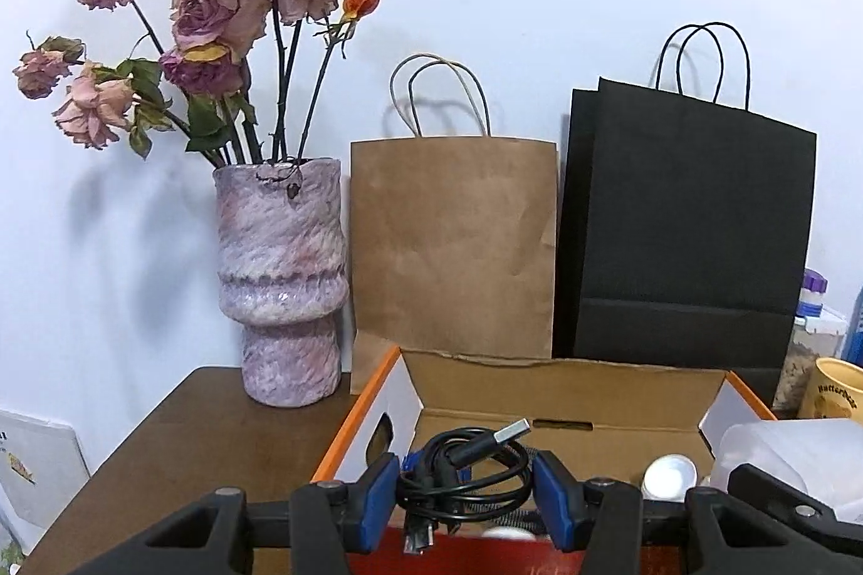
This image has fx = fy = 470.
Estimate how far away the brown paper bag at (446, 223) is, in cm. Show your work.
Actual span ≈ 20.7 cm
Edges: (350, 223), (554, 223)
Apparent span = 554 - 350 = 204 px
Depth = focal length * actual span / apparent span = 470 * 20.7 / 204 = 47.7 cm
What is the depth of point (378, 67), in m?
0.435
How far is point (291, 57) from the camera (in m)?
0.300
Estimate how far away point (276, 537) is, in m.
0.092
